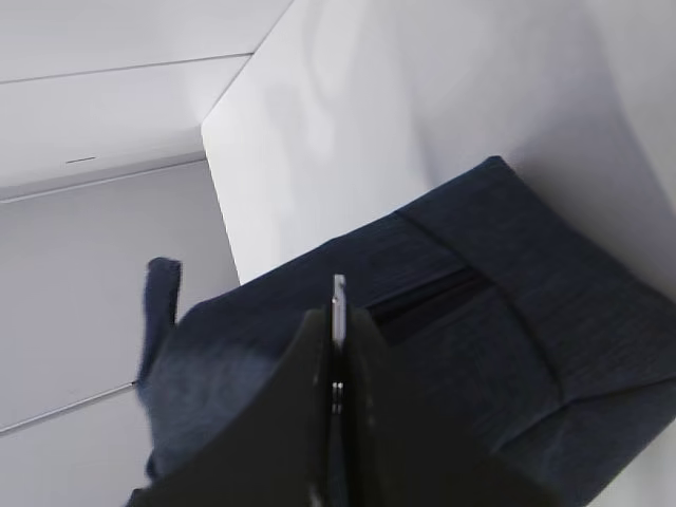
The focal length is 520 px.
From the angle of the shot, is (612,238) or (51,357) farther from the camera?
(51,357)

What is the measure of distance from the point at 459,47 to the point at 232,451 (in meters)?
0.257

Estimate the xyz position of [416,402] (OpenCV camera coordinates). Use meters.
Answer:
(0.012, 0.026, 0.080)

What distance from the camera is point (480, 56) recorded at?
0.266 meters

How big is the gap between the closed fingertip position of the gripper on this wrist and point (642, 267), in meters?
0.160

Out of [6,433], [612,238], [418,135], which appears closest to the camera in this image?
[612,238]

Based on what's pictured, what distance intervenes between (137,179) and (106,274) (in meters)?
0.187

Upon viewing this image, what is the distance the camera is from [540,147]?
0.246 metres

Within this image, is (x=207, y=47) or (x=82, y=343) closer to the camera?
(x=207, y=47)

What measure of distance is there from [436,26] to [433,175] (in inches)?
3.34

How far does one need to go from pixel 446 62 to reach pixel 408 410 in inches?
9.76

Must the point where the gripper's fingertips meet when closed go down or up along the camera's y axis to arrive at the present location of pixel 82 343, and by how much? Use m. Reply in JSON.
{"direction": "down", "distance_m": 0.168}

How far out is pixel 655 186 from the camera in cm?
20.5

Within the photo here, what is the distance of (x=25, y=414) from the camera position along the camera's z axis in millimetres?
876

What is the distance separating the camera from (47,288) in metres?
0.915

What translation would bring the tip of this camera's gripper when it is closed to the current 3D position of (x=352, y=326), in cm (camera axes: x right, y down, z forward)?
(0.4, -0.7, -1.7)

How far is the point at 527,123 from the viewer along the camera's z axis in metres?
0.249

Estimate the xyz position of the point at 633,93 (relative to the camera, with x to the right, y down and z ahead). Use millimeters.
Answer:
(113, -54, 202)

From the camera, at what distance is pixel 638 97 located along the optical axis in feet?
0.659

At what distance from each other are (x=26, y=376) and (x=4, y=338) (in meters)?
0.074

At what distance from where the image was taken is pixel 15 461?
0.858 m

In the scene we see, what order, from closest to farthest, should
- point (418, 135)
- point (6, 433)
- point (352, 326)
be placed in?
1. point (352, 326)
2. point (418, 135)
3. point (6, 433)

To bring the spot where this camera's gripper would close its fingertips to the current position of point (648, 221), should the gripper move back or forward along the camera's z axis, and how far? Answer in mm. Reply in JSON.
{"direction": "forward", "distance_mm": 90}

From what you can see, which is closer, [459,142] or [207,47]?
[459,142]

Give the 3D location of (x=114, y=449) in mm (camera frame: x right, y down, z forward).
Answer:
(-396, 378, 918)

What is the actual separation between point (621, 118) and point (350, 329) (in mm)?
166

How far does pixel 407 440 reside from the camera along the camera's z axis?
0.227 ft
